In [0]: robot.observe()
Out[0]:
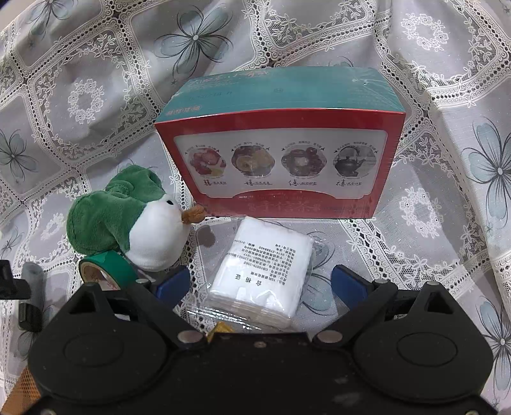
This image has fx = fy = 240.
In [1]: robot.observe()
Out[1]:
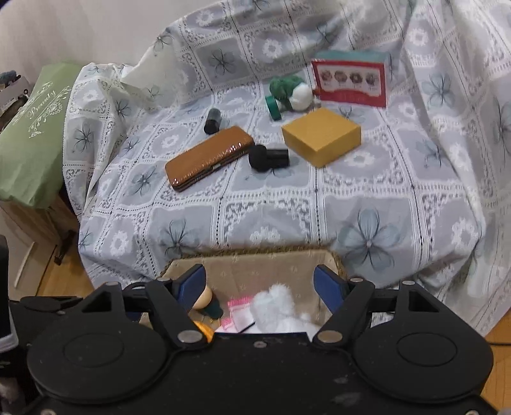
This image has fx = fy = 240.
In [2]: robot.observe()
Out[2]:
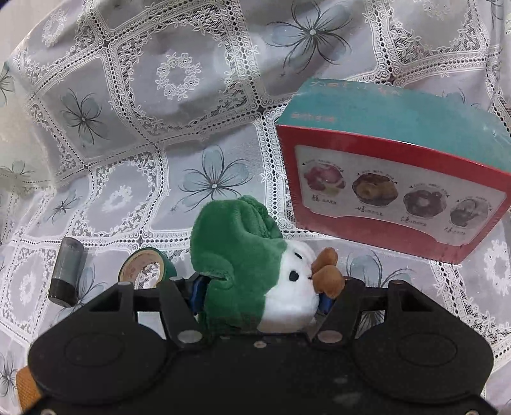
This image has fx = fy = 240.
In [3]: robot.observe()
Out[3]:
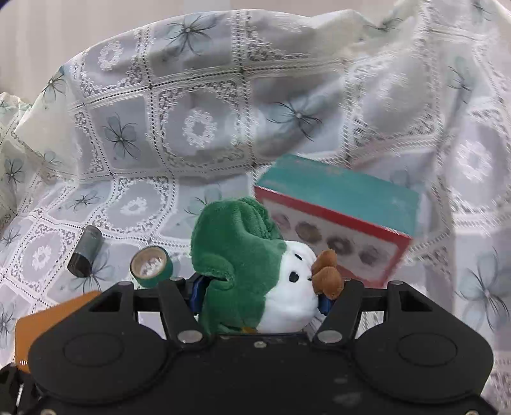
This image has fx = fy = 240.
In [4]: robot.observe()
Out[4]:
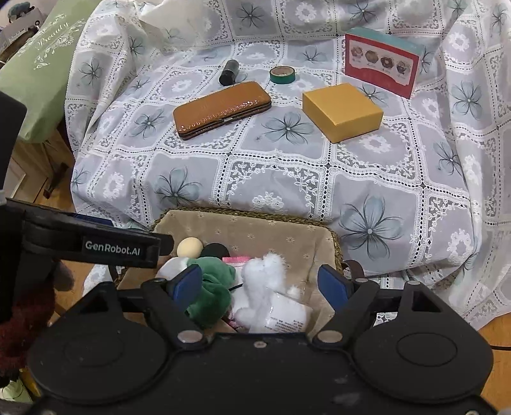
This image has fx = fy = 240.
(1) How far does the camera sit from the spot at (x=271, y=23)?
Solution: about 40.7 cm
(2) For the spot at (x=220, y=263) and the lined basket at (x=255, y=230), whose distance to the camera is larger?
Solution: the lined basket at (x=255, y=230)
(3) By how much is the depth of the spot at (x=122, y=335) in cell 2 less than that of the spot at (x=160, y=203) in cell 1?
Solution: 29.6 cm
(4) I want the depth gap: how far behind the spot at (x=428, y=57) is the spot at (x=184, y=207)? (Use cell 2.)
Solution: about 9.3 cm
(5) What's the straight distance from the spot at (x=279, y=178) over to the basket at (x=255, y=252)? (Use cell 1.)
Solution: about 10.2 cm
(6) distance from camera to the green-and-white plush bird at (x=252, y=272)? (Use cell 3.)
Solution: about 10.2 cm
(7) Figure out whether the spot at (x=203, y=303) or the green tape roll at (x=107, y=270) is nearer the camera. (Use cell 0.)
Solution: the green tape roll at (x=107, y=270)
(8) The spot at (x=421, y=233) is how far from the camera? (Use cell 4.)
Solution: about 22.5 cm
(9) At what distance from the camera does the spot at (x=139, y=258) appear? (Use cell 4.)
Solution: about 12.6 cm
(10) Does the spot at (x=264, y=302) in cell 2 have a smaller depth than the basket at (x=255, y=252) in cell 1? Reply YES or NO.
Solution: YES
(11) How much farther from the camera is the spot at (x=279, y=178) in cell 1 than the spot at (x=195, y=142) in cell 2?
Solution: 8.3 cm
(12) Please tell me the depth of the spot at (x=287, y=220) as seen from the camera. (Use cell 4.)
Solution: about 27.5 cm
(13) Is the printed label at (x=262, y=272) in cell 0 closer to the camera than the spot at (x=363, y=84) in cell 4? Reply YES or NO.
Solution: YES
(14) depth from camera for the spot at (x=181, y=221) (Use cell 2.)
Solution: about 21.0 cm
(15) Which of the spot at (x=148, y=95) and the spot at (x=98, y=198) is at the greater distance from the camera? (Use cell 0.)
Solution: the spot at (x=148, y=95)
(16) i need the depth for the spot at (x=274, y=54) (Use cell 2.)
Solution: about 16.9 cm
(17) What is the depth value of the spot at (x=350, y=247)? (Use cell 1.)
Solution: about 25.1 cm
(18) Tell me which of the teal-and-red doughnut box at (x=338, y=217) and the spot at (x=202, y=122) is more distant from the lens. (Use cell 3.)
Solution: the spot at (x=202, y=122)
